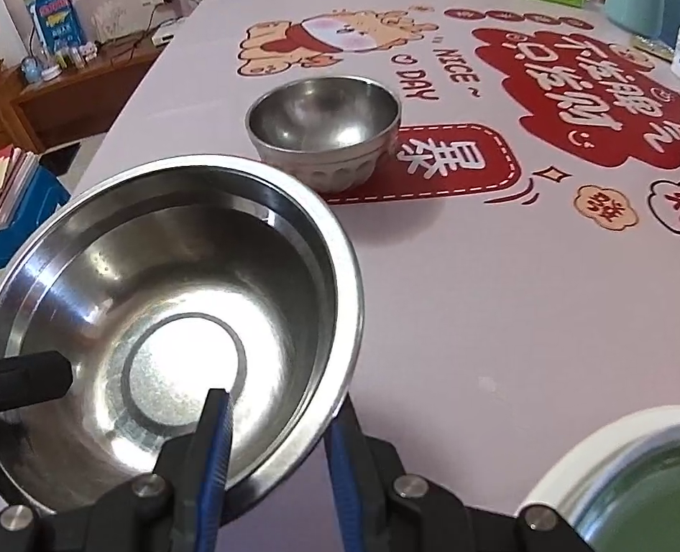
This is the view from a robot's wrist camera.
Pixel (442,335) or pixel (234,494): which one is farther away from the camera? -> Pixel (442,335).
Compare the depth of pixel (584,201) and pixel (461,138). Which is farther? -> Pixel (461,138).
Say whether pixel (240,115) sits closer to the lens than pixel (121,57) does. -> Yes.
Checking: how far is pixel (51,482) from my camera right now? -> 11.5 centimeters.
